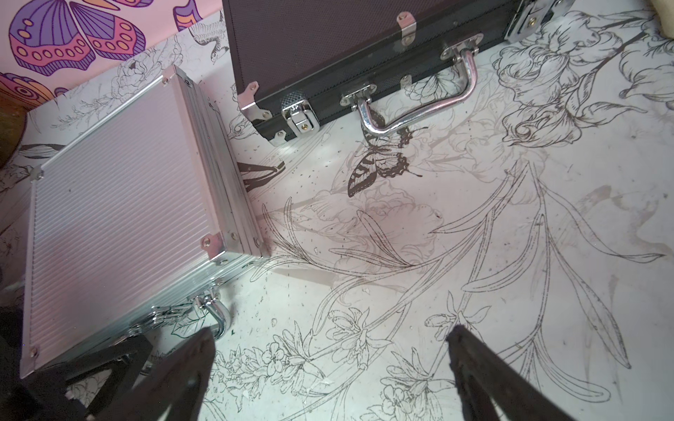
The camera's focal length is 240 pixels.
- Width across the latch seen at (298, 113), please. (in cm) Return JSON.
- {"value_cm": 2.7}
